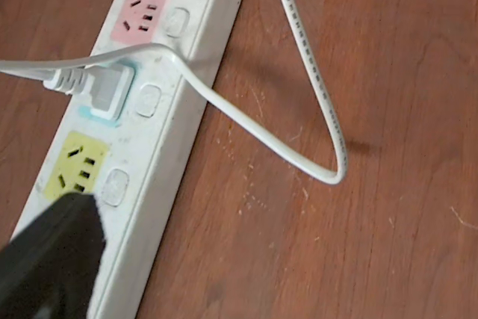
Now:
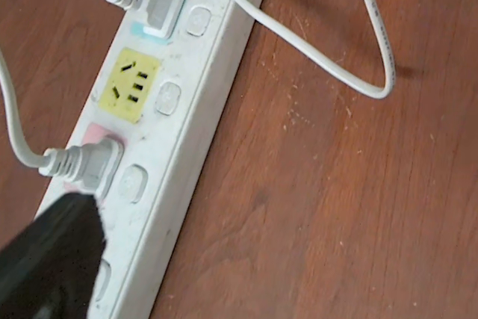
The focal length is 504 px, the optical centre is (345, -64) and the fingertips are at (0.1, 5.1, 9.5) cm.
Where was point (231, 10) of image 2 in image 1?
[181, 88]
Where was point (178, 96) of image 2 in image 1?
[126, 185]
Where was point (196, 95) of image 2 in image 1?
[145, 182]
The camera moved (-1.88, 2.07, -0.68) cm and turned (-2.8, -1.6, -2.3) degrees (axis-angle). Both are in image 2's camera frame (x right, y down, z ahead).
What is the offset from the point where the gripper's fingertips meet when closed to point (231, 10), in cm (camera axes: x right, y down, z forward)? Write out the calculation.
Match in image 1: (181, 88)
Lens distortion: small, but non-square pixels can throw off triangulation
Estimated depth ≈ 27.9 cm
Right of the camera ≈ -6.3 cm
Down from the camera ≈ 3.8 cm
Offset = (right, down, depth) - fingertips = (-6.3, 3.8, 27.9) - (0.1, 5.1, 9.5) = (-6.4, -1.3, 18.4) cm
Between the fingers? no
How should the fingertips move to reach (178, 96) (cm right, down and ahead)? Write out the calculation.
Match in image 1: (126, 185)
Lens distortion: small, but non-square pixels can throw off triangulation
Estimated depth ≈ 26.6 cm
Right of the camera ≈ -8.8 cm
Down from the camera ≈ 7.9 cm
Offset = (right, down, depth) - fingertips = (-8.8, 7.9, 26.6) - (0.1, 5.1, 9.5) = (-8.9, 2.8, 17.1) cm
Between the fingers? no
